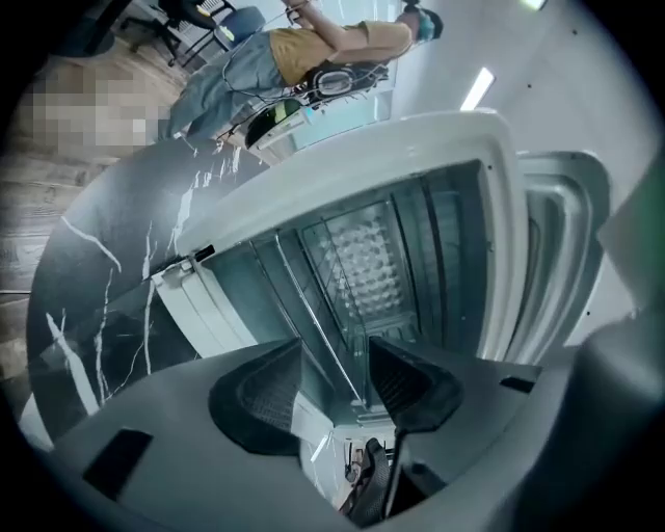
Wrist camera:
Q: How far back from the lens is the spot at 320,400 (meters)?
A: That's 0.201 meters.
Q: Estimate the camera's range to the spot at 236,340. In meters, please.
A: About 0.120 meters from the camera.
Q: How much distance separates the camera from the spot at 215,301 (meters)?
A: Roughly 0.113 meters.
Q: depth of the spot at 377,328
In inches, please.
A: 15.0 inches from the camera.
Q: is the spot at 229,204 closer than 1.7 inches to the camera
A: no
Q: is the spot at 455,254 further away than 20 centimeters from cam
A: no
